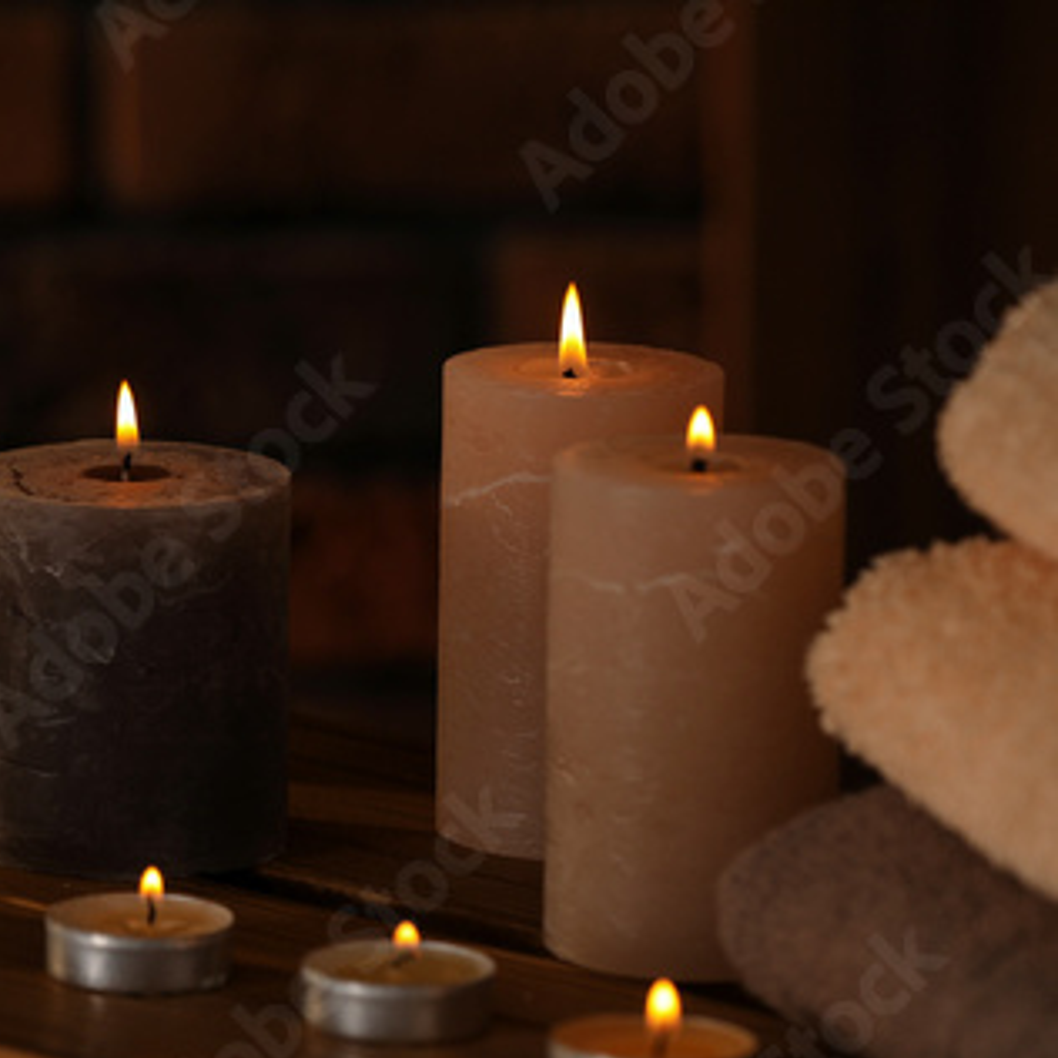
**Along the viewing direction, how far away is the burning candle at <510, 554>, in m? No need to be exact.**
approx. 0.95m

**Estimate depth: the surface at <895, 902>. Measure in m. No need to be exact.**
approx. 0.84m

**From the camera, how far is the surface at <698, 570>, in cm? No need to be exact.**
approx. 87cm

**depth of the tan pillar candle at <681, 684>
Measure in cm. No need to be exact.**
approx. 88cm

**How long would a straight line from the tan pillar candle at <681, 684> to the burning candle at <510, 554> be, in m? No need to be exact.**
approx. 0.08m

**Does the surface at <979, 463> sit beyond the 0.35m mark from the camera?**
yes

